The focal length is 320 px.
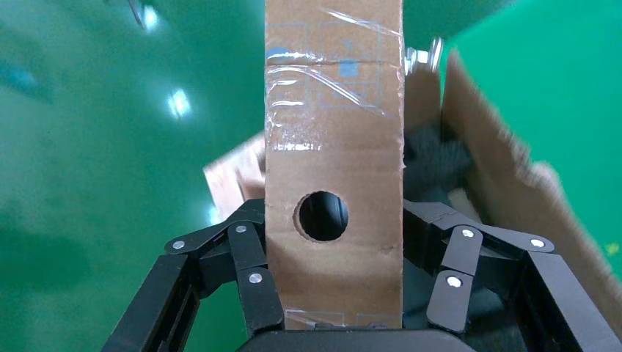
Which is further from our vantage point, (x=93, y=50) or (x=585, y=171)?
(x=93, y=50)

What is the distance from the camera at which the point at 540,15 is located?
498 millimetres

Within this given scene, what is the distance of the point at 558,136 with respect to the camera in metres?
0.47

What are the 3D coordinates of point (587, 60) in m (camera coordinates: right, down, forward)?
(0.409, -0.177, 0.470)

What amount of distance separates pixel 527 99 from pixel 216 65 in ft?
1.73

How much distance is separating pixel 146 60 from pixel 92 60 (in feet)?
0.39

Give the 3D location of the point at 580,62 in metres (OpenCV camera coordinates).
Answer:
(0.401, -0.175, 0.471)

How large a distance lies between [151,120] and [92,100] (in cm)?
13.7

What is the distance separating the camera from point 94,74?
24.81 inches

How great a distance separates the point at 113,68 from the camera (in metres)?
0.63

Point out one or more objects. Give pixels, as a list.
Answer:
- box (334, 139)

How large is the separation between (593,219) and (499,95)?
0.22m

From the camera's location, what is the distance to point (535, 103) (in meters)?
0.48

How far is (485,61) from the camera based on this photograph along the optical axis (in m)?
0.52

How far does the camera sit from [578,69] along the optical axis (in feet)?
1.55

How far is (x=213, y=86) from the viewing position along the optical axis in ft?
1.93
